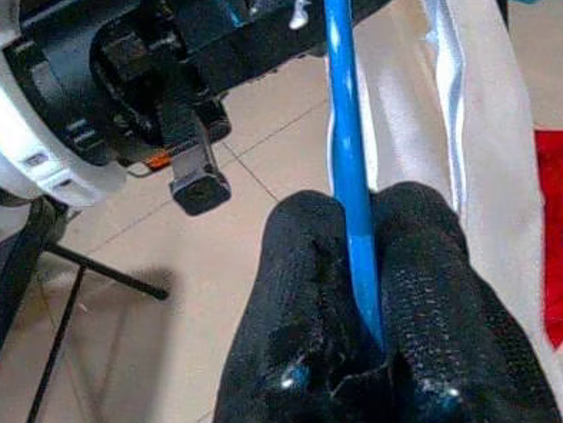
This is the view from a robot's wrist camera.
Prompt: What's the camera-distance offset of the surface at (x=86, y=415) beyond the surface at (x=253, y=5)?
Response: roughly 92.6cm

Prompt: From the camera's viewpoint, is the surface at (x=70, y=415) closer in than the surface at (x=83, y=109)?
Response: no

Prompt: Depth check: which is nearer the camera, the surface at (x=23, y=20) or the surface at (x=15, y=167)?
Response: the surface at (x=23, y=20)

